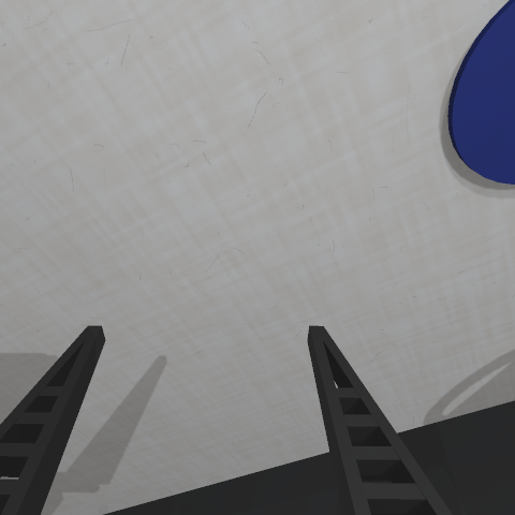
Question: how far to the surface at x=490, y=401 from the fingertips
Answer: About 28.2 centimeters straight-line.

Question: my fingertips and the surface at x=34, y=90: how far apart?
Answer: Around 13.2 centimeters to the surface at x=34, y=90.

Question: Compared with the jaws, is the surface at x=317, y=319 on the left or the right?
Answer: I'm going with right.

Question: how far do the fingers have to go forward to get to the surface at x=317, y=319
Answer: Approx. 9.5 centimeters.

